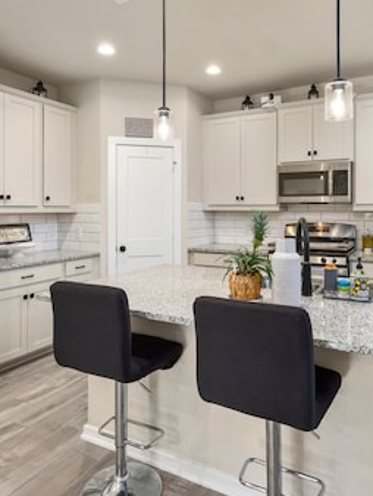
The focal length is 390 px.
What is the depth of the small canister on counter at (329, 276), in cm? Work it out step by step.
Edge pixels: (330, 262), (330, 292)
Physical size ≈ 14.0 cm
Apparent size = 292 − 262 = 30 px
Distance from the camera = focal length × physical size ÷ apparent size = 390 × 14.0 ÷ 30 = 182.0 cm
